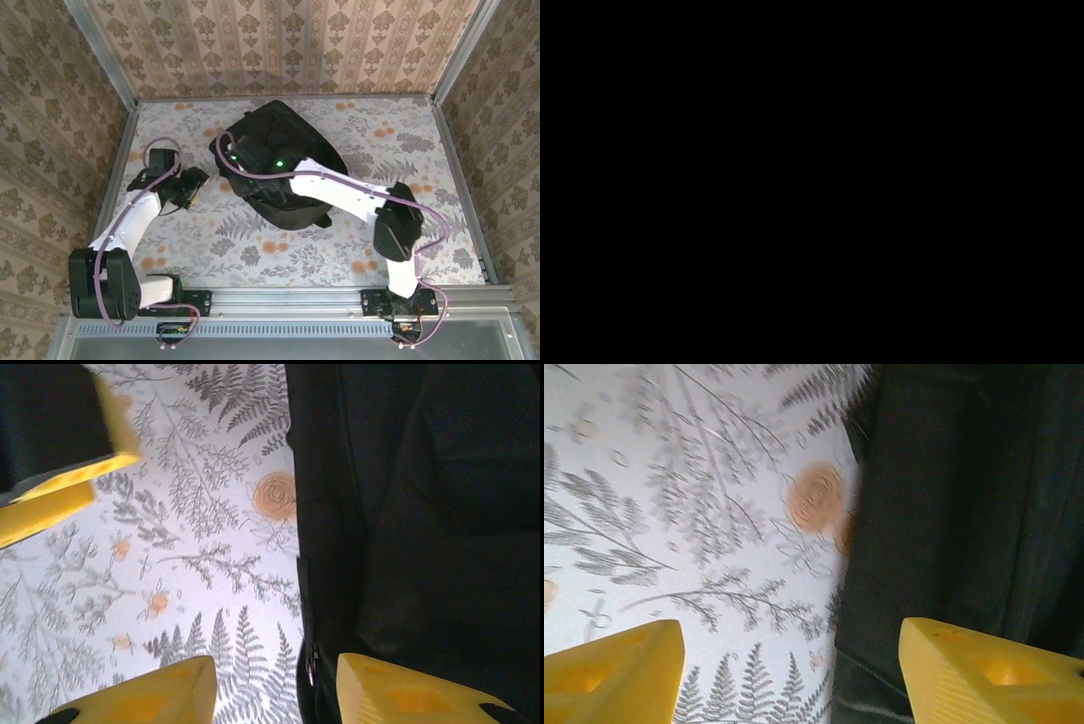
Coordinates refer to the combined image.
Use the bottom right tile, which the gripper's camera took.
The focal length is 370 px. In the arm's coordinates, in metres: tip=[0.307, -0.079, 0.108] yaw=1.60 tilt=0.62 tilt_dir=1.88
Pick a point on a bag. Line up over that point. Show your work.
Bag: pixel (962, 462)
Where the gripper would land: (674, 528)
Offset right in the image ≈ 0.129 m
Offset up in the image ≈ 0.024 m
Image right, in the arm's axes = (cos(yaw), sin(yaw)) = (cos(1.60), sin(1.60)) = (-0.029, 1.000)
Image up, in the arm's axes = (-sin(yaw), cos(yaw)) = (-1.000, -0.029)
Move = offset right · image right + offset up · image up = 0.129 · (-0.029, 1.000) + 0.024 · (-1.000, -0.029) = (-0.028, 0.128) m
Goal = tip + move = (0.307, -0.079) + (-0.028, 0.128) = (0.279, 0.049) m
Length of the move = √((-0.028)² + 0.128²) = 0.131 m
Lined up before moving (within 0.02 m)? 0.131 ≥ 0.02, so no
